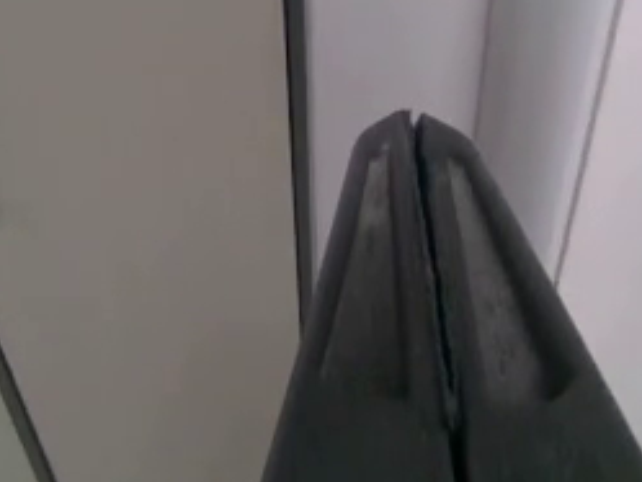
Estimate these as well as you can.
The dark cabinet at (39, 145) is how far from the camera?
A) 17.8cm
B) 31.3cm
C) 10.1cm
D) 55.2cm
D) 55.2cm
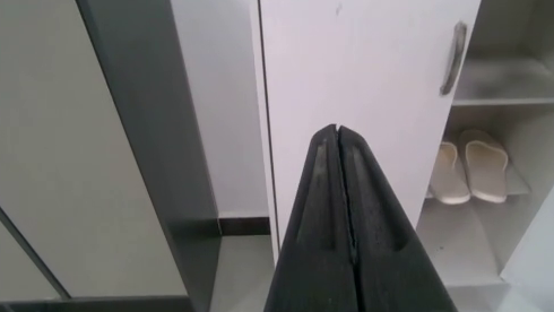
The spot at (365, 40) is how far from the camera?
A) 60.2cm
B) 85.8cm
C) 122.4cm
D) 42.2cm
D) 42.2cm
